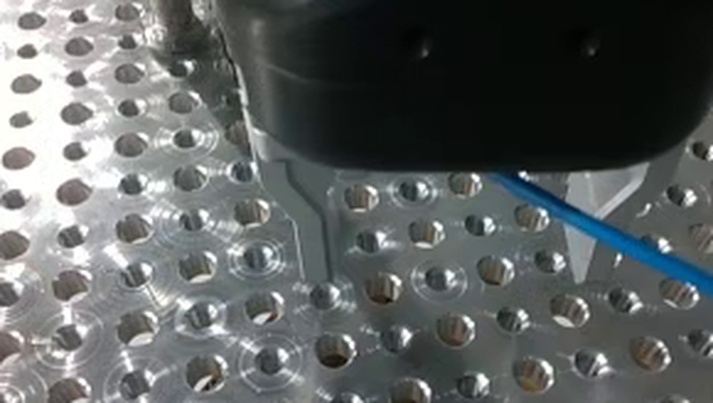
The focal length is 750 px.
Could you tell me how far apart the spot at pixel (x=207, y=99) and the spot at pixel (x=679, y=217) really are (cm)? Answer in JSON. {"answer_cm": 13.4}
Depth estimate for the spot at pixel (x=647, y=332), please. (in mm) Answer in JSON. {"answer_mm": 172}
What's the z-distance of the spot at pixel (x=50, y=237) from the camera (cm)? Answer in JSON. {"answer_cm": 18.8}
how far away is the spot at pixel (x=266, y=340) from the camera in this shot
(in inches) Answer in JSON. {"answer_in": 6.7}
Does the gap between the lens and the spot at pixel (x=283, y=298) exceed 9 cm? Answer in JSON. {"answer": true}
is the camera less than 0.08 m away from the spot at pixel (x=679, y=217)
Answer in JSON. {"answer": false}
